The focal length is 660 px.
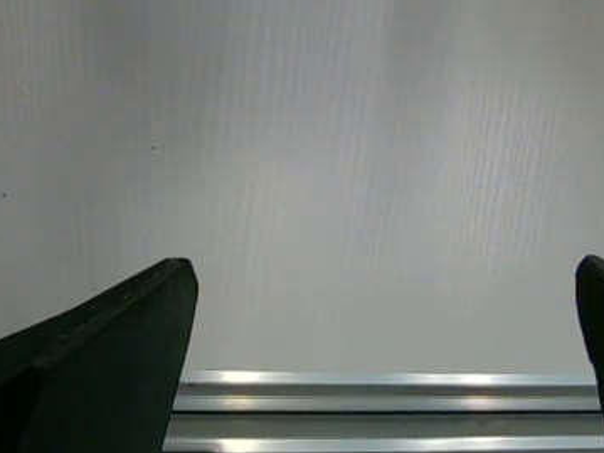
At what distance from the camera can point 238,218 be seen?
323 mm

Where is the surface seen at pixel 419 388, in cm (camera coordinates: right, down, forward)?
(6.6, 9.0, 36.8)

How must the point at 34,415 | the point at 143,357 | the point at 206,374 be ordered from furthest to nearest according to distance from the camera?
the point at 206,374 > the point at 143,357 > the point at 34,415

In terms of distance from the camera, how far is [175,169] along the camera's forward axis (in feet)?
1.026

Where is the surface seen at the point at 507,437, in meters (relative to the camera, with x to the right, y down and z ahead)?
(0.121, 0.124, 0.383)

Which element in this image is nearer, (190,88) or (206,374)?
(190,88)

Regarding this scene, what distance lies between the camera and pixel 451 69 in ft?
0.996

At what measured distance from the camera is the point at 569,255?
34.4 cm

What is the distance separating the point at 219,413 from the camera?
36.6cm

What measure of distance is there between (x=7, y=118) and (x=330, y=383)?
0.205m

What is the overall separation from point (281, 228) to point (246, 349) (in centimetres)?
6.9

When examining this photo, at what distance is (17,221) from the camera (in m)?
0.317

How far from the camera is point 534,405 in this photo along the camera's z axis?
381mm

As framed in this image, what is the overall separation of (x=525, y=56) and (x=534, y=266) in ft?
0.371

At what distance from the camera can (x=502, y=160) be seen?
322mm

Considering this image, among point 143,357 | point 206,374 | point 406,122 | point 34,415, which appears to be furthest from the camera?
point 206,374

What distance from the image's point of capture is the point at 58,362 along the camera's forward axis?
0.095 meters

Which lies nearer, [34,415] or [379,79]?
[34,415]

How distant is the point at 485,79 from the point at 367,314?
134mm

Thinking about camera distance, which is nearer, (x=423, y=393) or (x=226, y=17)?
(x=226, y=17)

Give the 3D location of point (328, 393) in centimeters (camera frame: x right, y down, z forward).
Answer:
(1.5, 9.1, 36.5)

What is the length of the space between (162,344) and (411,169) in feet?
0.688

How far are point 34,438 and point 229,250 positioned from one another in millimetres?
240
